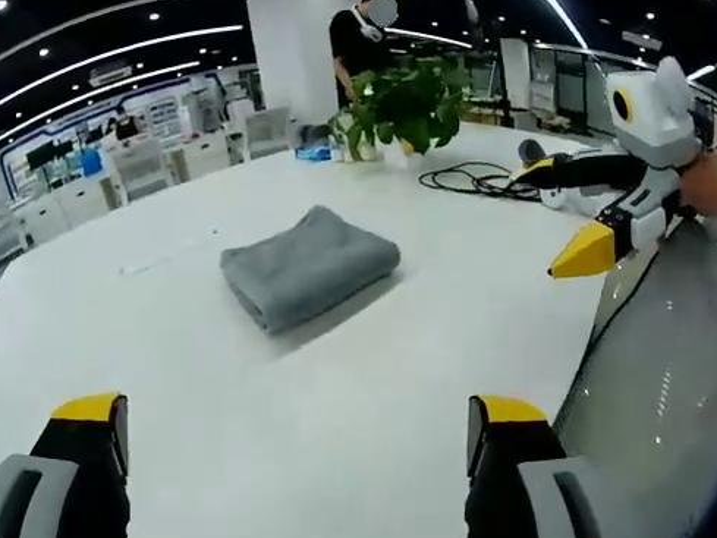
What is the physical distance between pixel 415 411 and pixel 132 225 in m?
0.815

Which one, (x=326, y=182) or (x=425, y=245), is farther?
(x=326, y=182)

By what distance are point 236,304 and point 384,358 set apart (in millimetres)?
199

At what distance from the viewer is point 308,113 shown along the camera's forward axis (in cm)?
312.7

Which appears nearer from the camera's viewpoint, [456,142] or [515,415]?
[515,415]

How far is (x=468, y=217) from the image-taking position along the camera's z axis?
0.542 meters

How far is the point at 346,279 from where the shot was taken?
14.22 inches

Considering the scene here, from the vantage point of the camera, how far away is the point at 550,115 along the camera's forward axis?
4986 millimetres

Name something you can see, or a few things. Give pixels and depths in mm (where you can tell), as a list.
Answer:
- potted plant [405,107]: 684 mm
- white worktop [292,386]: 264 mm
- grey towel [308,267]: 367 mm
- black cable [475,178]

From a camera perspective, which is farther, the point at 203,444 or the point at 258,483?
the point at 203,444

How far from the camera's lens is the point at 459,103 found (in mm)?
682

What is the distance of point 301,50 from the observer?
275.7cm

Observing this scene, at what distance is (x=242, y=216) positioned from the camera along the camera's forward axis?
62.4cm

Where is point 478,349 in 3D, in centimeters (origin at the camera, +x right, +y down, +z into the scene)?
(12.2, 8.0, 28.7)

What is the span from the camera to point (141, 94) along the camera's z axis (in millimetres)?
4543

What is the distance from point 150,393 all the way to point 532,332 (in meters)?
0.406

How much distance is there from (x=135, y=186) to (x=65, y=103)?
4887mm

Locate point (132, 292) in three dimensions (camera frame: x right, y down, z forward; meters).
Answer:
(-0.356, 0.041, 0.400)
